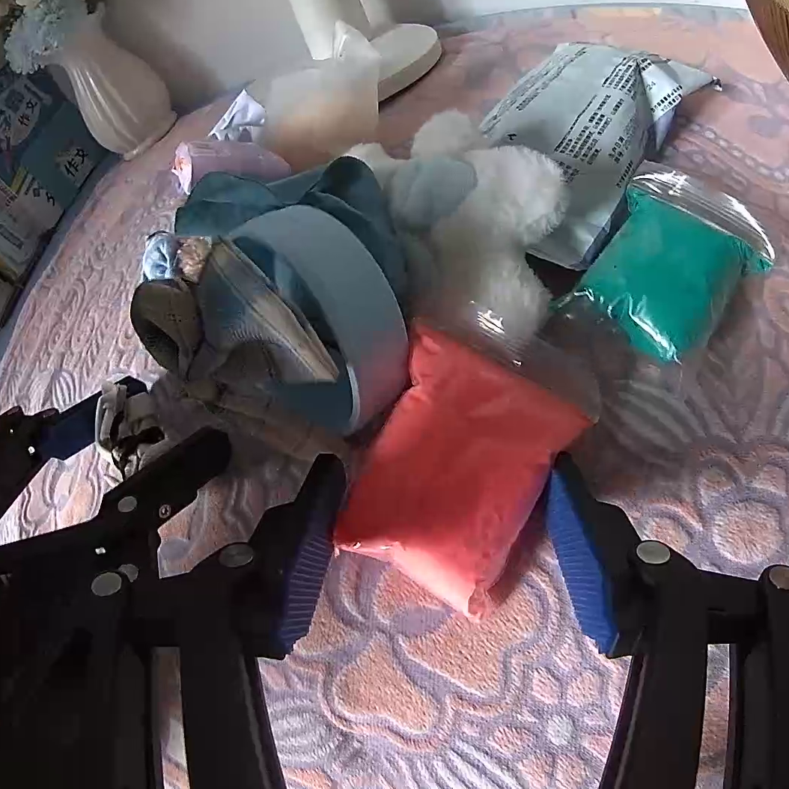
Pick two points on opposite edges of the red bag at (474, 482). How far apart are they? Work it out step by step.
True size ~ 4.0 cm
Endpoints: (379, 433), (530, 512)
Apparent size = sqrt((530 - 379)**2 + (512 - 433)**2) = 170 px
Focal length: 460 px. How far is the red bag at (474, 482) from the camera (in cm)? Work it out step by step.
Depth = focal length * true size / apparent size = 460 * 4.0 / 170 = 10.8 cm
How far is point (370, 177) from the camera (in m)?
0.13
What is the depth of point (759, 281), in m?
0.13
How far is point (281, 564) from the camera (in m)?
0.07
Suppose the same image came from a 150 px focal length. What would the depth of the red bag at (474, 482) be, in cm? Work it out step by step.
Depth = focal length * true size / apparent size = 150 * 4.0 / 170 = 3.5 cm
